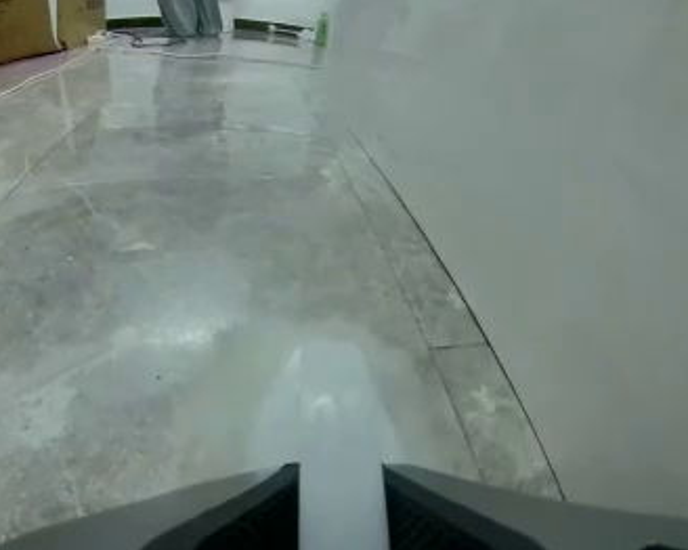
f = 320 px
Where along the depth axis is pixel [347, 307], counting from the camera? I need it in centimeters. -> 23.3 centimeters
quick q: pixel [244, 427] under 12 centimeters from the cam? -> Nope
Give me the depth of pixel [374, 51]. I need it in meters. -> 0.460 meters
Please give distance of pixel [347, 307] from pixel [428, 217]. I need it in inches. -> 6.3 inches
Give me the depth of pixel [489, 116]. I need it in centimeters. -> 25.0 centimeters
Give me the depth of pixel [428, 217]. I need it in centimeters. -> 33.5 centimeters
